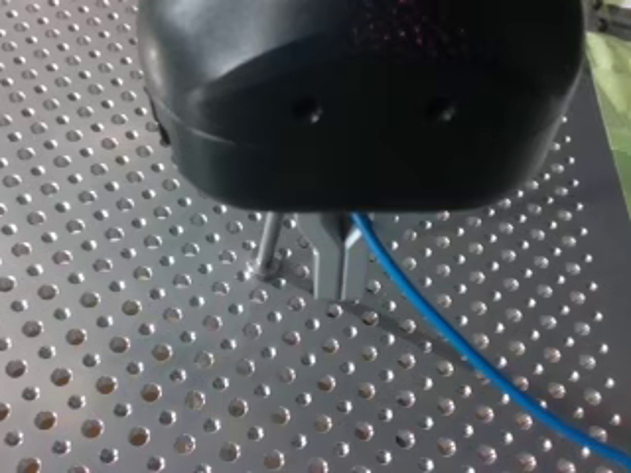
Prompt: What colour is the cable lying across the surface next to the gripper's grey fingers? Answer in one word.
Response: Blue

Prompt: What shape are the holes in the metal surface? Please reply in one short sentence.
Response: The holes are round.

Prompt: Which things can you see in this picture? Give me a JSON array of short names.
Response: ["perforated metal surface", "blue cable", "black rounded housing", "grey gripper fingers", "thin metal post"]

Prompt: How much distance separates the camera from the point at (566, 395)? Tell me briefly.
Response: Somewhere near 0.312 m.

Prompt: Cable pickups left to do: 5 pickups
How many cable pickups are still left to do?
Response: 5 pickups left

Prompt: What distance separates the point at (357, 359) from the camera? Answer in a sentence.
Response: That's 0.300 m.

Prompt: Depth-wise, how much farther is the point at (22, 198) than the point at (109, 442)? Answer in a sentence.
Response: The point at (22, 198) sits 0.061 m further back.

